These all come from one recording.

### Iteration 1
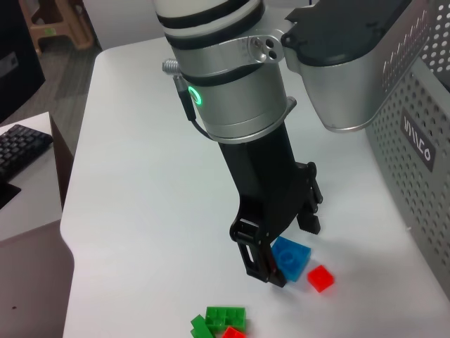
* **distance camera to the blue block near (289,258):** 14.5 inches

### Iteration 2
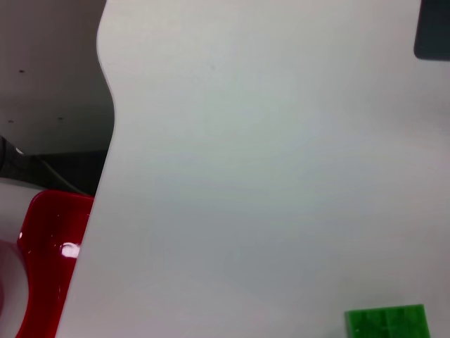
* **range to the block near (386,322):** 7.6 inches
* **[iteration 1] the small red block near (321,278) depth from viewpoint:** 13.8 inches
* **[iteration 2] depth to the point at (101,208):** 8.4 inches
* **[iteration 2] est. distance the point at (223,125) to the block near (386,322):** 4.8 inches
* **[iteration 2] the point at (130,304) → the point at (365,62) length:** 6.9 inches
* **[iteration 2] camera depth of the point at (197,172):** 8.6 inches
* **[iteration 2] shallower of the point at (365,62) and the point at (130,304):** The point at (130,304)
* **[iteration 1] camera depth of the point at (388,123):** 14.4 inches
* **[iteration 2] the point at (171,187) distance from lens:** 8.5 inches
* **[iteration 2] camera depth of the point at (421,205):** 8.3 inches
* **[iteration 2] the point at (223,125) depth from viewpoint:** 8.9 inches
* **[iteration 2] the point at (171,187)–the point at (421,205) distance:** 4.9 inches
